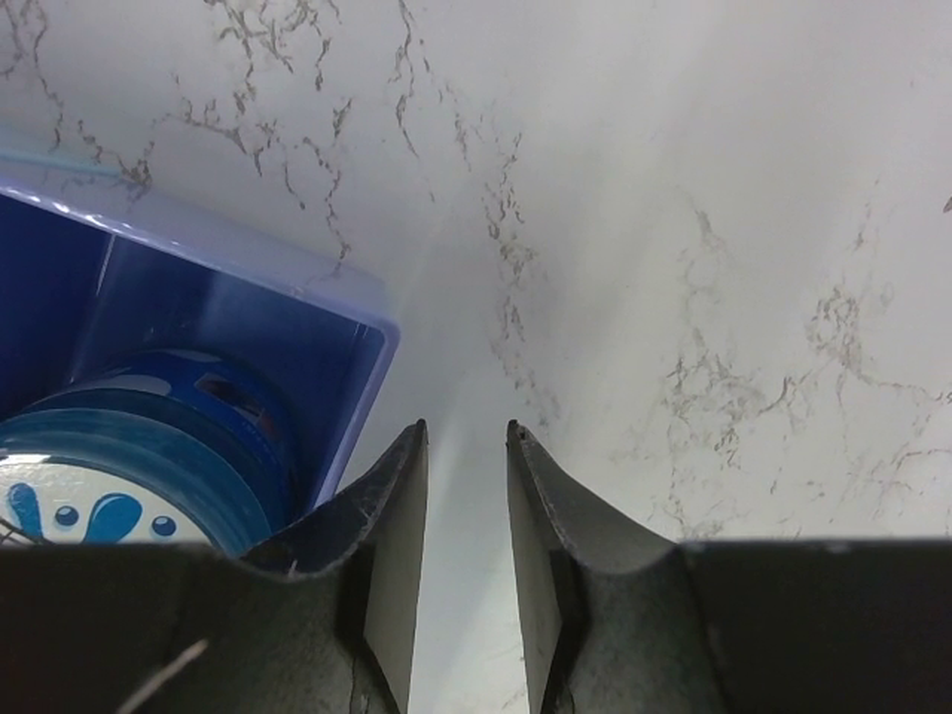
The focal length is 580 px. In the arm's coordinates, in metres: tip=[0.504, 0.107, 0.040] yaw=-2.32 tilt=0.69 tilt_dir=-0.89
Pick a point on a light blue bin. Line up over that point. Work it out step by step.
Light blue bin: at (116, 268)
Where the gripper would land: (457, 413)
Gap right in the image ≈ -0.091 m
Gap up in the image ≈ 0.044 m
Image right, in the arm's axes = (cos(yaw), sin(yaw)) = (cos(-2.32), sin(-2.32)) = (-0.681, -0.732)
Image up, in the arm's axes = (-sin(yaw), cos(yaw)) = (0.732, -0.681)
Move = gap right · image right + gap up · image up = -0.091 · (-0.681, -0.732) + 0.044 · (0.732, -0.681) = (0.094, 0.037) m
Goal = tip + move = (0.504, 0.107) + (0.094, 0.037) = (0.598, 0.144) m
Distance to move = √(0.094² + 0.037²) = 0.101 m
Lined up before the move (within 0.02 m)? 0.101 ≥ 0.02, so no
